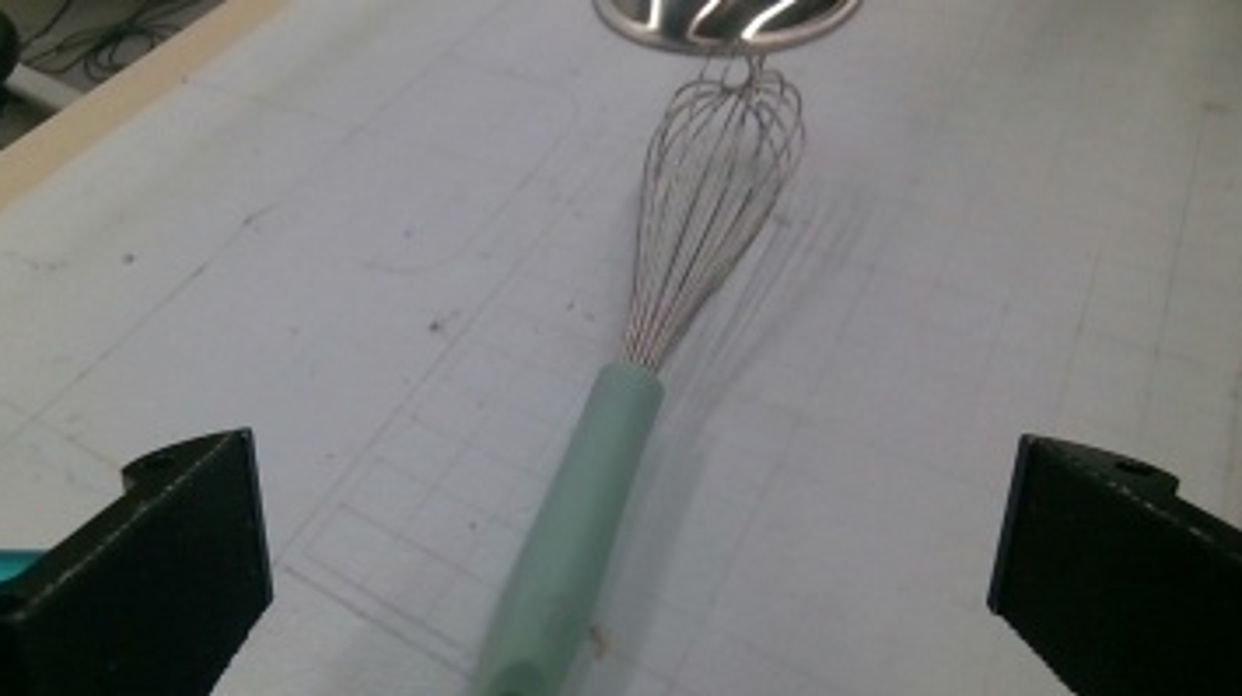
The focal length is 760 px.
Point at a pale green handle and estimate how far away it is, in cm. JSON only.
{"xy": [540, 620], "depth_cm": 19.8}
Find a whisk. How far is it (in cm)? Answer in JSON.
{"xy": [725, 148], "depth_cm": 34.3}
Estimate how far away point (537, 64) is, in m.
0.398
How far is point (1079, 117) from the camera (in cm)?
33.2
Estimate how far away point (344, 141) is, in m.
0.374
